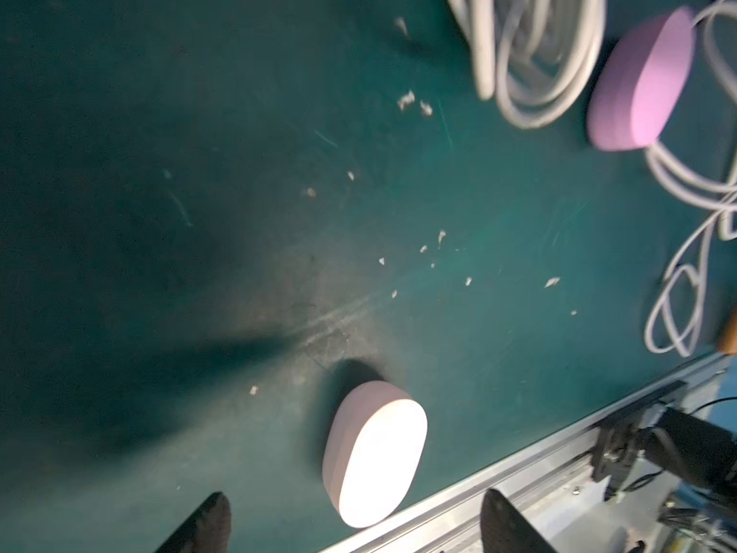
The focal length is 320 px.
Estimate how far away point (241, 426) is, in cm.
12.9
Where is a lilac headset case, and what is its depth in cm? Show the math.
Location: (633, 85)
Edge pixels: (606, 60), (679, 96)
Size in pixels = √((679 − 606)² + (96 − 60)²) = 81 px
True size ≈ 4.3 cm
Depth = focal length × true size / size in pixels = 320 × 4.3 / 81 = 17.0 cm
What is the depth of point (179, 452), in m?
0.119
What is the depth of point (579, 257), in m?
0.216
